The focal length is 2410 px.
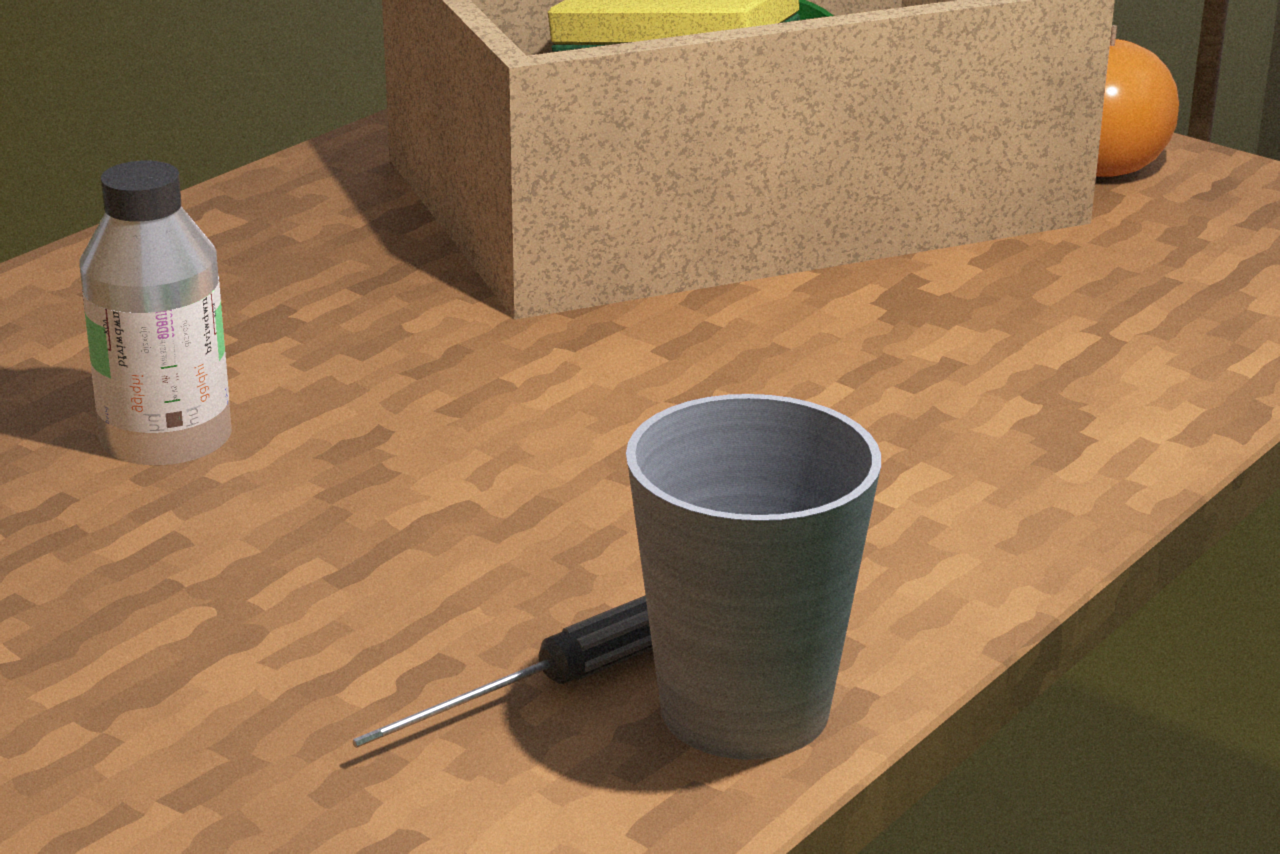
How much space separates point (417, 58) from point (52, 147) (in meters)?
2.291

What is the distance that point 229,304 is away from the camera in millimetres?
1100

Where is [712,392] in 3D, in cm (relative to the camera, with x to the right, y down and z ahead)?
(3.1, -1.5, 102.8)

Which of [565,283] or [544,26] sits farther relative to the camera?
[544,26]

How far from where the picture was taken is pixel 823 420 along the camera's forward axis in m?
0.804

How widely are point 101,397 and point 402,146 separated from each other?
30.2cm

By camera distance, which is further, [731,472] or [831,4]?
[831,4]

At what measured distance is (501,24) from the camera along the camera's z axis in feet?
4.023

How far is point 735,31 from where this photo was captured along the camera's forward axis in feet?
3.520

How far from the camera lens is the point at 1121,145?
1.202 meters

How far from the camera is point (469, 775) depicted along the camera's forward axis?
79.2 centimetres

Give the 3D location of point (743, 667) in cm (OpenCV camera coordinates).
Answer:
(3.3, 7.8, 77.7)

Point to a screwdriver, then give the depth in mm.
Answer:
[560, 658], 828 mm

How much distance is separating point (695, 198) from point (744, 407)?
29.9 centimetres

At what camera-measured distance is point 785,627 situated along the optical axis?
0.769 meters

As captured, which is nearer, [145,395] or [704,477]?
[704,477]

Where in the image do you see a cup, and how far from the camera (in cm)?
(750,575), 75.4 cm

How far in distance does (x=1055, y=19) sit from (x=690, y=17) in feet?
0.560

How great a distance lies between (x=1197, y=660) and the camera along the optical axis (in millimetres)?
2254
